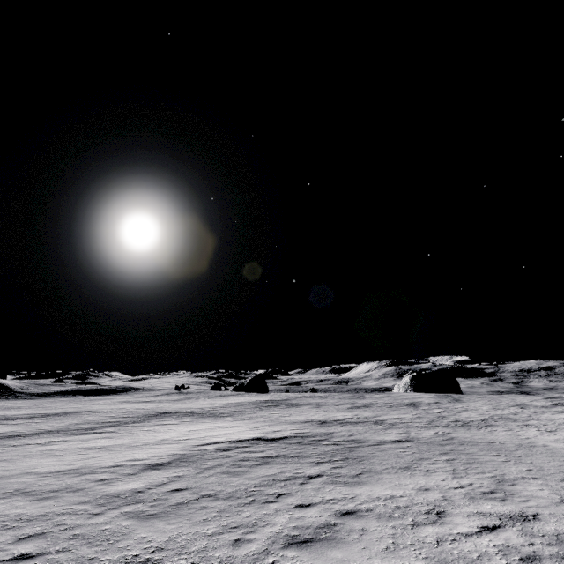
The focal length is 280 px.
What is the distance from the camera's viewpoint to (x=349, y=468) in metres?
10.8

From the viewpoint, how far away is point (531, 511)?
6.77 metres

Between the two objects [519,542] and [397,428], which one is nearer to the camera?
[519,542]

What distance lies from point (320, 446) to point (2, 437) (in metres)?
25.0

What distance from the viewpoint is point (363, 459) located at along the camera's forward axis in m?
12.1

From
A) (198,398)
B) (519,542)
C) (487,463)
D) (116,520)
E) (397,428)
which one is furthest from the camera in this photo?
(198,398)

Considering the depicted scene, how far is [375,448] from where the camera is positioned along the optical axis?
555 inches

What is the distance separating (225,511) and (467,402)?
42.4 meters

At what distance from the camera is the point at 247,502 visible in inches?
303

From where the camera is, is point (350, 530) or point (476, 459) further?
point (476, 459)

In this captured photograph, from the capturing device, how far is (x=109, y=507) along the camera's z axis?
25.0ft

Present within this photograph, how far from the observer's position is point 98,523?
6656mm

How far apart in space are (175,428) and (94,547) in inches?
780

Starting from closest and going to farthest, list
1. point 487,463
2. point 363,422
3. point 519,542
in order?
point 519,542, point 487,463, point 363,422

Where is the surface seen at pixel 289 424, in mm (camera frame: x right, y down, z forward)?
(628, 11931, 23641)

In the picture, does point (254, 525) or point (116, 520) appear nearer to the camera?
point (254, 525)

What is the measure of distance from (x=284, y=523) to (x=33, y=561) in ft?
15.6

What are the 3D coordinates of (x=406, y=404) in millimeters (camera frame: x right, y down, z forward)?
(17439, 17069, 39438)

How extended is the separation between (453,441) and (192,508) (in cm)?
1450

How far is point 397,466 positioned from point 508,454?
5.87 m

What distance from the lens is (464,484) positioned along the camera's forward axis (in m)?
8.83

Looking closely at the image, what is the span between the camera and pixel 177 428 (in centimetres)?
2338

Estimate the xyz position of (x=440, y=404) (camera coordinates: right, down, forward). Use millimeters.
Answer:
(20702, 16089, 36906)
